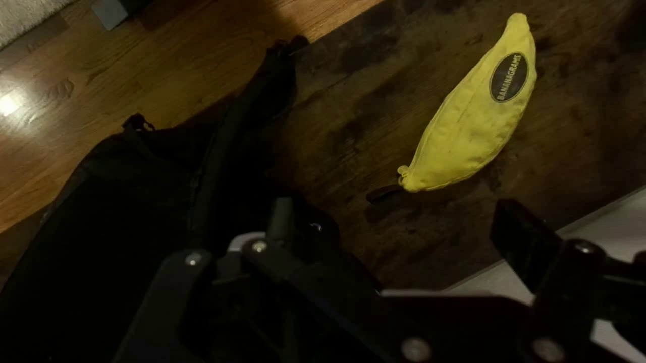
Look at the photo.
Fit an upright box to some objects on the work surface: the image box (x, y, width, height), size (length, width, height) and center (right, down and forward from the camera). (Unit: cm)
- yellow banana pouch: [398, 13, 138, 179], [21.3, 7.0, 5.9], [16.4, -7.5, 40.1] cm

